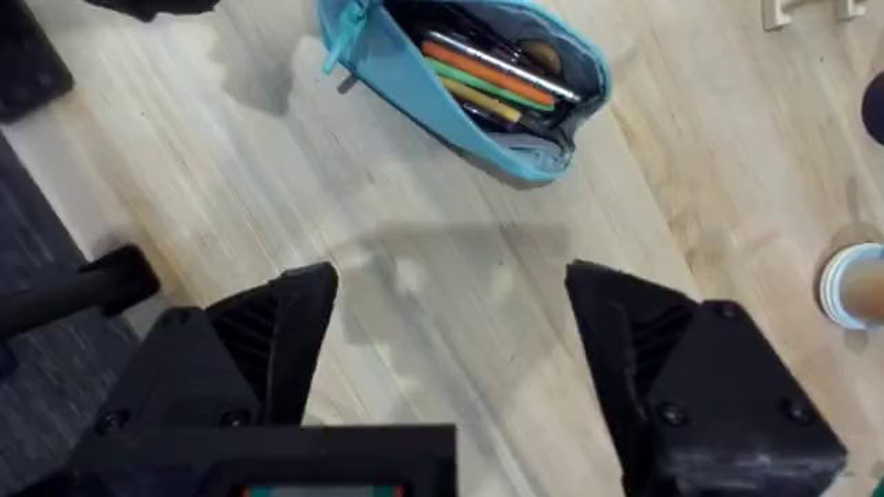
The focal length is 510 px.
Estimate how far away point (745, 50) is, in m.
0.447
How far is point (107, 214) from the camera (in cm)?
41.7
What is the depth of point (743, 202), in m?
0.460
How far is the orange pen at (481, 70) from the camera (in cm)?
40.0
